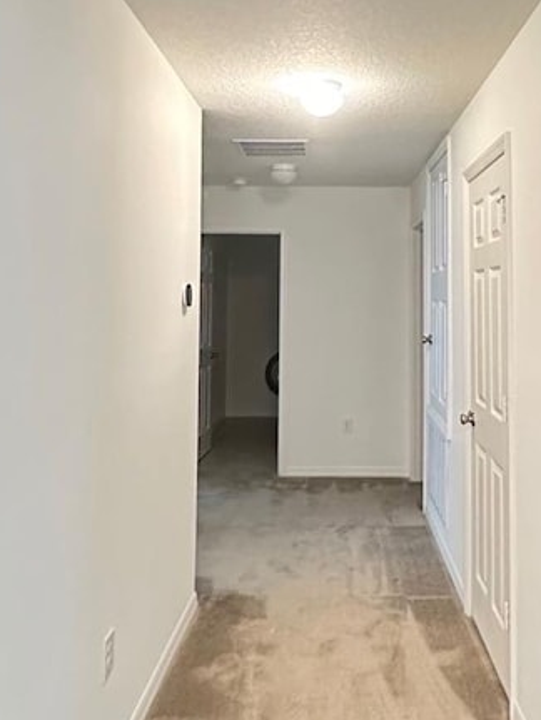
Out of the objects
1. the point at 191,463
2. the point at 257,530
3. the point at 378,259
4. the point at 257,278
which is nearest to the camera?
the point at 191,463

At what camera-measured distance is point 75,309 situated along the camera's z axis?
184 centimetres

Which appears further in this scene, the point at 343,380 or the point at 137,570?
the point at 343,380

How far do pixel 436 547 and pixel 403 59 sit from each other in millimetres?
2841

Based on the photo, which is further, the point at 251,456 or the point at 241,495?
the point at 251,456

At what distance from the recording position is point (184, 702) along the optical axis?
9.01ft

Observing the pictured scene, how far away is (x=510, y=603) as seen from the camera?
8.62ft

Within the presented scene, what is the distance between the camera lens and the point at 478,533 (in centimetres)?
318

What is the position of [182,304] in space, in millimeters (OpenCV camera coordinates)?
(-372, -250, 3087)

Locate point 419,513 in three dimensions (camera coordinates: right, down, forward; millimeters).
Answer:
(1030, 1020, 4916)

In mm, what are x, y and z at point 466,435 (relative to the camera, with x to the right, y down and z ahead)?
(956, 353, 3426)

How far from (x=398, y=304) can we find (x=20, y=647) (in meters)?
4.49

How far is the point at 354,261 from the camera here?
569cm

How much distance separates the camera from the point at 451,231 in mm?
3613

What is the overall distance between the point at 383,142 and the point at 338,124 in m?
0.53

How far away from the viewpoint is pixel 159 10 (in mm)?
2131

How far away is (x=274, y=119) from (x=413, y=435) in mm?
3125

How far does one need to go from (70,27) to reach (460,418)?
255 centimetres

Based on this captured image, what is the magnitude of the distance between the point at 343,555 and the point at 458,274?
173 centimetres

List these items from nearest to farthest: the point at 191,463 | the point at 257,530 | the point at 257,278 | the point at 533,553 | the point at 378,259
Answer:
1. the point at 533,553
2. the point at 191,463
3. the point at 257,530
4. the point at 378,259
5. the point at 257,278

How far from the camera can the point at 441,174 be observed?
398 cm

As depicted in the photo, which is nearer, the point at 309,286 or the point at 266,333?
the point at 309,286

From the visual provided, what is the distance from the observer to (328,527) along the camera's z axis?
4.66 metres
